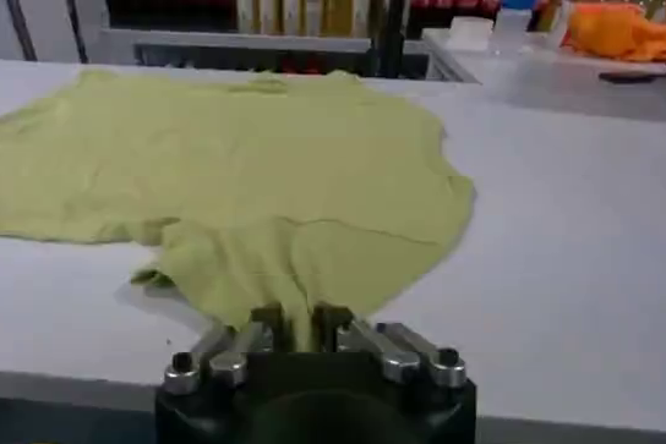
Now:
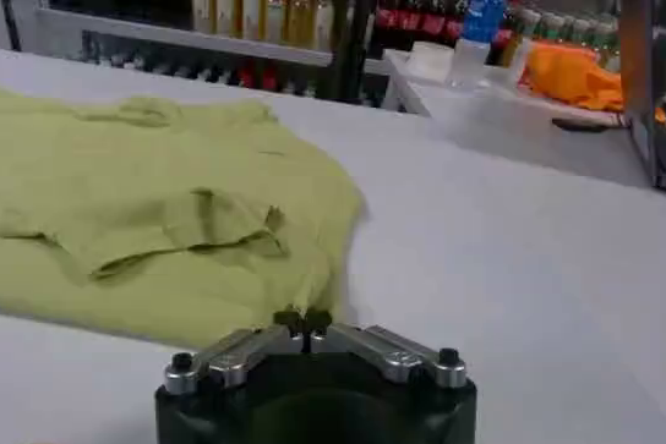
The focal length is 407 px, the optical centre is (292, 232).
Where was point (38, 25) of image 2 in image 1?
[102, 43]
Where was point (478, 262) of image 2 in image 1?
[544, 188]
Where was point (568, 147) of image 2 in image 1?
[618, 97]
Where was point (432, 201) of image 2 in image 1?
[496, 148]
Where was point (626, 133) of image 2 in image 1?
out of view
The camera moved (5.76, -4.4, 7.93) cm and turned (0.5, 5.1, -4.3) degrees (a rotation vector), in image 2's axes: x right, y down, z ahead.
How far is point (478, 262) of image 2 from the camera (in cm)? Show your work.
In image 1: (544, 188)
Lens distortion: small
With the camera's turn undone = (544, 188) rotated by (-0.5, -5.1, 4.3) degrees = (499, 210)
Disparity in y = 210 - 262 = -52 px
Pixels from centre = 210 - 232 = -22 px
Depth = (focal length × move down - pixels from centre × move ahead) / disparity = (407 × (-4.4) - (-22) × 7.93) / (-52) = (-1790.8 - (-174.46)) / (-52) = -1616.34 / (-52) = 31.1 cm
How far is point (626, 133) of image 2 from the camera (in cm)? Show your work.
In image 1: out of view, so can't triangulate
Estimated depth ≈ 71.8 cm
